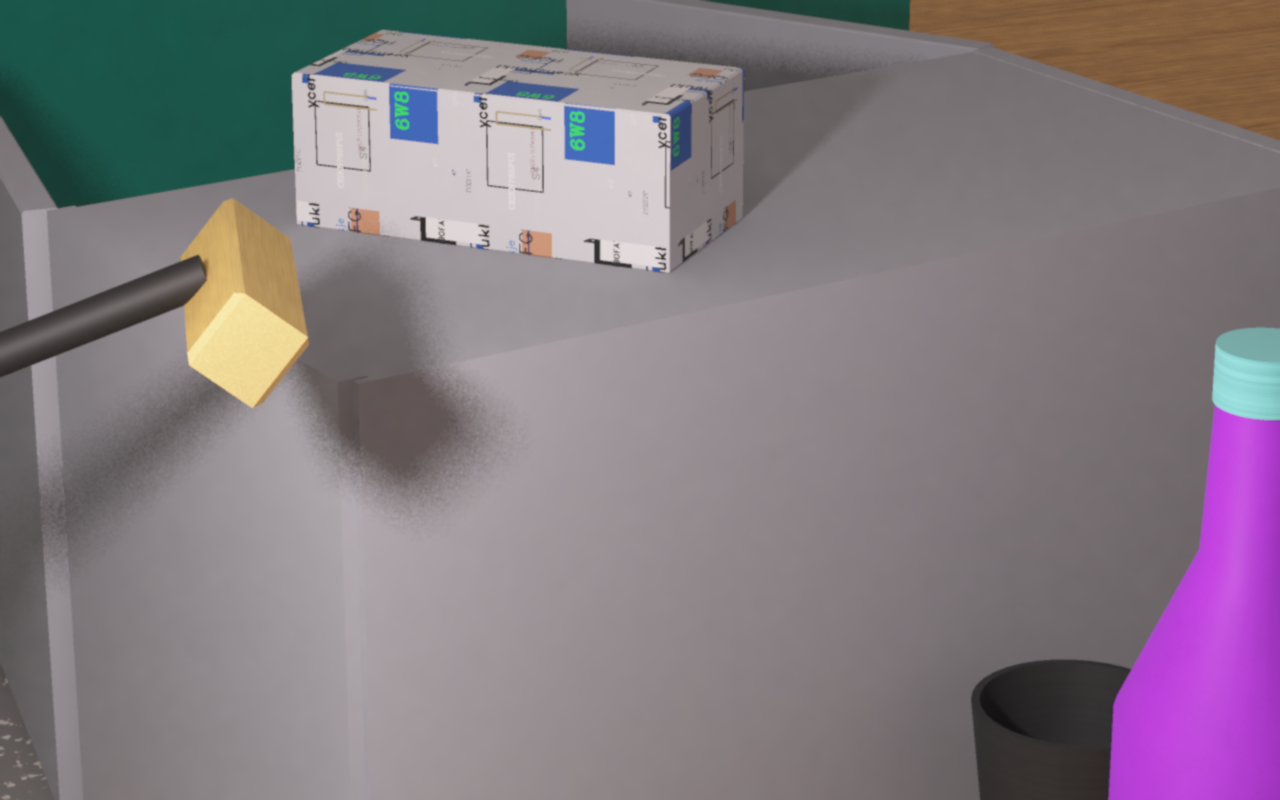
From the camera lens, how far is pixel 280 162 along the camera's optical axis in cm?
187.5

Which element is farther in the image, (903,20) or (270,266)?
(903,20)

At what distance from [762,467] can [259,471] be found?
6.86 inches

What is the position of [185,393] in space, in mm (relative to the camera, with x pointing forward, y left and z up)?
(1162, 157, 2)

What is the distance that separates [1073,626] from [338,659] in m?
0.314

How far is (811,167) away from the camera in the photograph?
1.291 m

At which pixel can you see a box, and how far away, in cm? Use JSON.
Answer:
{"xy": [520, 149], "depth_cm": 117.3}

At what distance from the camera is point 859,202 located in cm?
124.7

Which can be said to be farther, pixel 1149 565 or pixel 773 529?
pixel 1149 565

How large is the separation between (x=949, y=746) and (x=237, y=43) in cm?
75.0

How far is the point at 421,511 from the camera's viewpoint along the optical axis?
3.575 ft

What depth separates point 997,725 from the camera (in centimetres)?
118.4

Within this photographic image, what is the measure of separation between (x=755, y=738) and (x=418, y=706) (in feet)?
0.476

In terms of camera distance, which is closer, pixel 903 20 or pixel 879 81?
pixel 879 81

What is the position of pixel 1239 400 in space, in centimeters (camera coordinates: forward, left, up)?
(94.2, -16.8, 0.0)

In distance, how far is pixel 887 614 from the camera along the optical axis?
3.995 ft

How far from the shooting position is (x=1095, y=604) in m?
1.276

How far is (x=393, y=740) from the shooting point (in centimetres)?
111.0
